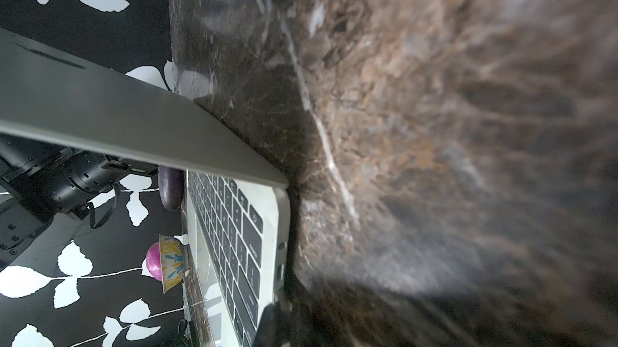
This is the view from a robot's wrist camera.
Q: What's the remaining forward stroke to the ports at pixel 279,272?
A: 0.5 inches
